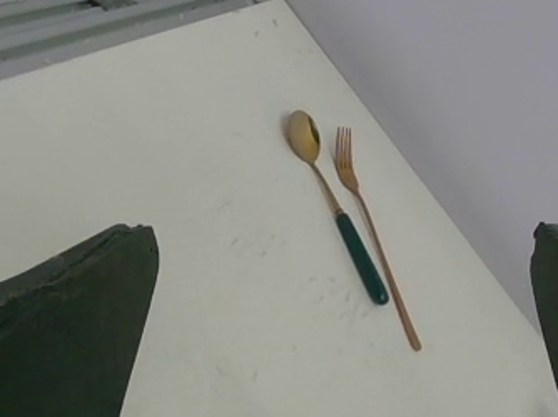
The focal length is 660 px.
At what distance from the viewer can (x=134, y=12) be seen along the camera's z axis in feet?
1.817

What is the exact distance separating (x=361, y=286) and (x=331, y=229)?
5.4 centimetres

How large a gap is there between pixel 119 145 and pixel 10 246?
0.110 metres

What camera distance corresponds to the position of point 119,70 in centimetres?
48.4

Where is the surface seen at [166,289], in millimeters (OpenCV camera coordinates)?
(-69, 50, 419)

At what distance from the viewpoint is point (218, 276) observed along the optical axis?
17.78 inches

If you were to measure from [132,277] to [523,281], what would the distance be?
650mm

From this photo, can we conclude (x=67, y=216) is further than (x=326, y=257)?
No

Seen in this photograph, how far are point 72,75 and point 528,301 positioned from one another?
20.91 inches

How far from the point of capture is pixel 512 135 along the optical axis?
0.660 meters

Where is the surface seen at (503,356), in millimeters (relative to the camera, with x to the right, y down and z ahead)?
(224, 147, 644)

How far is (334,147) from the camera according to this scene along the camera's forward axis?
0.623m

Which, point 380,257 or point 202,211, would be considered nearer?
point 202,211

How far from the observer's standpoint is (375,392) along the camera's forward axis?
498 millimetres

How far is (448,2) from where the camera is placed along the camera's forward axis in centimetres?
63.9

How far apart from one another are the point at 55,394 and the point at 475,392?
536 mm

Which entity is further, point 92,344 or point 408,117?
point 408,117

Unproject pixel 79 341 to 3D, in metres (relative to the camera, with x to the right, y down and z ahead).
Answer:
(-0.033, 0.022, 0.116)

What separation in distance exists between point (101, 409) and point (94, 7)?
50.5 cm

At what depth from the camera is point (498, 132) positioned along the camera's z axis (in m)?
0.665

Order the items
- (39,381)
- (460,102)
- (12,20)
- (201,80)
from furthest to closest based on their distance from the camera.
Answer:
(460,102) → (201,80) → (12,20) → (39,381)

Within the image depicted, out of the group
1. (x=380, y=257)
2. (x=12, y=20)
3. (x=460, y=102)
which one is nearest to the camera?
(x=12, y=20)

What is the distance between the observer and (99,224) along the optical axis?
41.1cm
